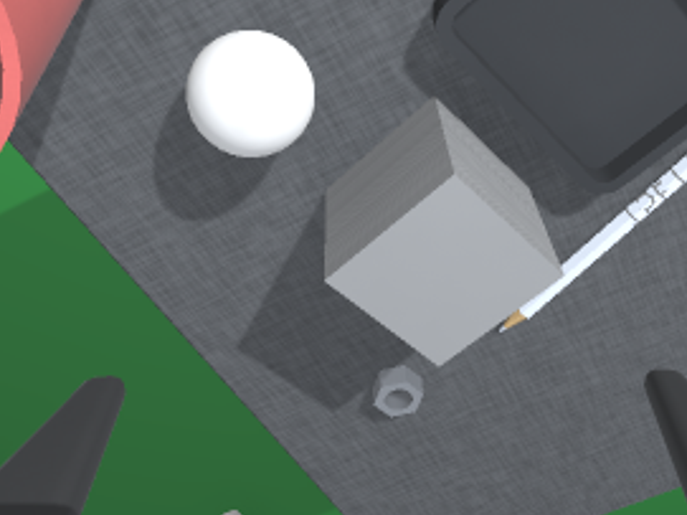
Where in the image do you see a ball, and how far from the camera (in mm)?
(249,92), 221 mm

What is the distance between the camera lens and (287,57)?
0.746 feet

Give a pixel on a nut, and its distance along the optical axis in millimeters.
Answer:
[396,399], 347 millimeters

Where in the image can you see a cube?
(437,234)

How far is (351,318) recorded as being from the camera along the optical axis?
324 mm

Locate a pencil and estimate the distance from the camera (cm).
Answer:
(624,221), 28.6 cm

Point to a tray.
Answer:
[609,19]

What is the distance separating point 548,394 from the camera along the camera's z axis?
35.3 centimetres

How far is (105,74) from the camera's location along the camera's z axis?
0.845 feet

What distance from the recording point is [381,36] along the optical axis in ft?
0.817

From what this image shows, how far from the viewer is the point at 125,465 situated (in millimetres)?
1802
